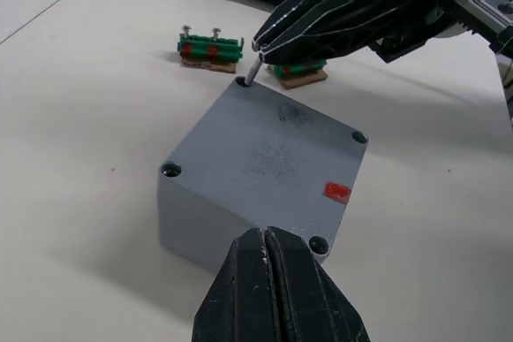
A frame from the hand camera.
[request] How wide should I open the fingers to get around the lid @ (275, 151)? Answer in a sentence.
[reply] Width-wise, the lid @ (275, 151) comes in at 2.8 inches.
